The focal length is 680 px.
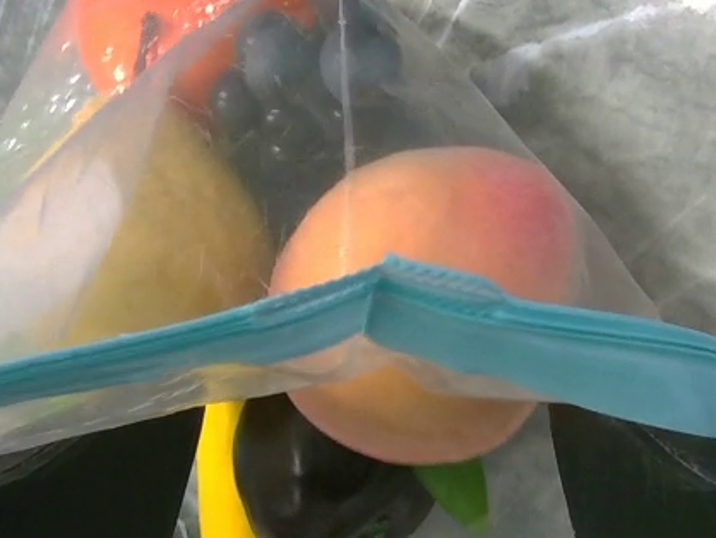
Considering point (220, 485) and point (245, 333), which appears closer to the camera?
point (245, 333)

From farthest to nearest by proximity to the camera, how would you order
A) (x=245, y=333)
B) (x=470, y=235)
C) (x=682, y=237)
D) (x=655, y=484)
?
(x=682, y=237)
(x=470, y=235)
(x=245, y=333)
(x=655, y=484)

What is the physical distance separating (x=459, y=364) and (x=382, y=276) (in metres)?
0.021

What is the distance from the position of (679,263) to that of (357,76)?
9.8cm

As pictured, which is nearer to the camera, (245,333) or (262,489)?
(245,333)

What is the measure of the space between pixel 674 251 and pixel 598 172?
29 millimetres

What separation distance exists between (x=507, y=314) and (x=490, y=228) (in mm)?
38

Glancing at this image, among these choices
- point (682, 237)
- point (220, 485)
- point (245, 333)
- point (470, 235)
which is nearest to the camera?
point (245, 333)

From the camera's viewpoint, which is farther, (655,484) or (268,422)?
(268,422)

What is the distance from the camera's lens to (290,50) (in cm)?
18.8

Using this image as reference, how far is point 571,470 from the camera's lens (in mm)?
127

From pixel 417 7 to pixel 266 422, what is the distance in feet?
0.443

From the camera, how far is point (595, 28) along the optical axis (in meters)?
0.174

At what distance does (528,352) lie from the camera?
10.9 cm

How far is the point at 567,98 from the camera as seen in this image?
182mm

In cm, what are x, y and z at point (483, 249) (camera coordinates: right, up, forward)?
(2.6, 0.4, 13.8)

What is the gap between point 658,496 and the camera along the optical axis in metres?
0.084

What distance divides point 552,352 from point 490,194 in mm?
47

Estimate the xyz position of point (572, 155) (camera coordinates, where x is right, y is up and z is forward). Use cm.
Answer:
(5.9, 3.1, 18.3)

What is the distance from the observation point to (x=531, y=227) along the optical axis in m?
0.143

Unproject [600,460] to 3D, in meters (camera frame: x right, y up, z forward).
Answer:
(0.040, -0.032, 0.109)

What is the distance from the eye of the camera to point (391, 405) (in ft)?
0.473

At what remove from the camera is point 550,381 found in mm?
112
